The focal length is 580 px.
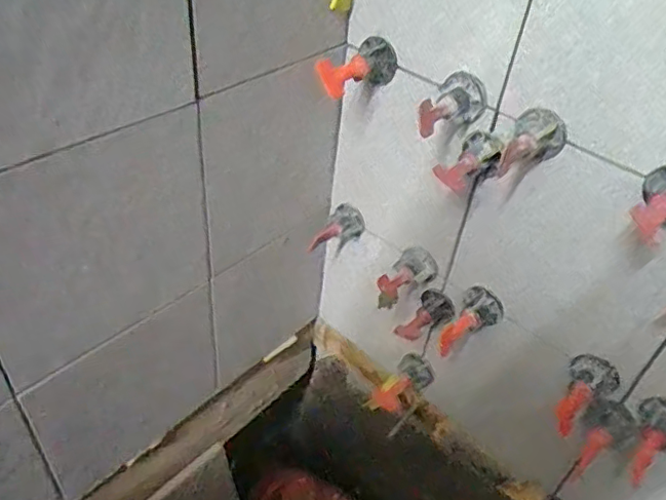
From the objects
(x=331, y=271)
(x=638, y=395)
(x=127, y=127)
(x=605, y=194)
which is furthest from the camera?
(x=331, y=271)

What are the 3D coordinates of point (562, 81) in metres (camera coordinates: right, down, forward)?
(0.132, -0.096, 0.329)

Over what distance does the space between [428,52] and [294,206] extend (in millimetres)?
162

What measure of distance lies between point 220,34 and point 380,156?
0.573 feet

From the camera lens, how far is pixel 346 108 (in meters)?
0.445

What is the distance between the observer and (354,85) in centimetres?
42.2

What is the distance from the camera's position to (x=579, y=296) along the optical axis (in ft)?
1.275

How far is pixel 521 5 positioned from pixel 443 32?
0.057 m

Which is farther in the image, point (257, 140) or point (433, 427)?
point (433, 427)

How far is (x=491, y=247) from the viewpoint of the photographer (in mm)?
423

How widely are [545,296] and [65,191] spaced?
31.7 cm

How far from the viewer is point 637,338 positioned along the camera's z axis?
37.3 cm

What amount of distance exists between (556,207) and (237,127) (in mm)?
214

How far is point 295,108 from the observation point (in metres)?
0.415

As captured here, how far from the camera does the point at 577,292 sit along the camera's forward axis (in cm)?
38.9

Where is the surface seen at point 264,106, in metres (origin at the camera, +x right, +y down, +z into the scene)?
(-0.047, -0.098, 0.392)

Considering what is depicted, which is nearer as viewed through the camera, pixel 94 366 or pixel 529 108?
pixel 529 108

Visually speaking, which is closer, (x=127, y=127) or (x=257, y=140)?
(x=127, y=127)

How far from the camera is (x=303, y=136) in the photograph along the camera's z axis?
438 mm

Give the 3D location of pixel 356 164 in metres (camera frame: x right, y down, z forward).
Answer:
(0.019, -0.070, 0.475)

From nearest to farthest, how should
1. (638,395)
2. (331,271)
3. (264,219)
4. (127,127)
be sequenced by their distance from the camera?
(127,127), (638,395), (264,219), (331,271)

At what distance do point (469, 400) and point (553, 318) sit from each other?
0.145m

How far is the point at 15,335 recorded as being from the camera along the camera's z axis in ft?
1.102
